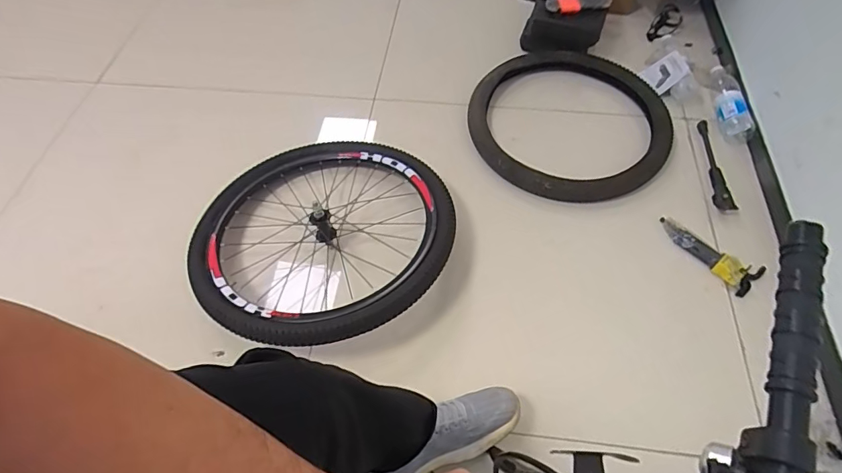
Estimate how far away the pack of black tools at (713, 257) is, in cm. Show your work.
Endpoints: (659, 219), (765, 272)
Real size ≈ 23.9 cm
Size in pixels = √((765 − 659)² + (272 − 219)²) = 119 px
Focal length ≈ 470 px
Depth = focal length × real size / size in pixels = 470 × 23.9 / 119 = 94.4 cm
